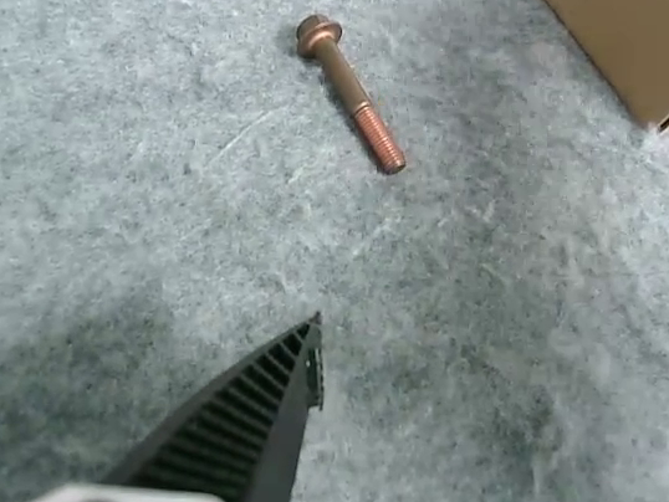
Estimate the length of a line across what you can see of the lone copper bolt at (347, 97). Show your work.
Physical size: about 7.6 cm
Edge pixels: (308, 16), (384, 172)
Size in the image = sqrt((384 - 308)^2 + (172 - 16)^2) = 174 px
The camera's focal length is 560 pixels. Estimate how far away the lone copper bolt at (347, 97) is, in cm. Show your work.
Distance from the camera = focal length * physical size / size in the image = 560 * 7.6 / 174 = 24.5 cm
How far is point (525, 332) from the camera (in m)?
0.206
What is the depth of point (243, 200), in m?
0.204
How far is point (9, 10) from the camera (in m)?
0.222
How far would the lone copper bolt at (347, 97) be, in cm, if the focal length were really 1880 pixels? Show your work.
Distance from the camera = focal length * physical size / size in the image = 1880 * 7.6 / 174 = 82.1 cm
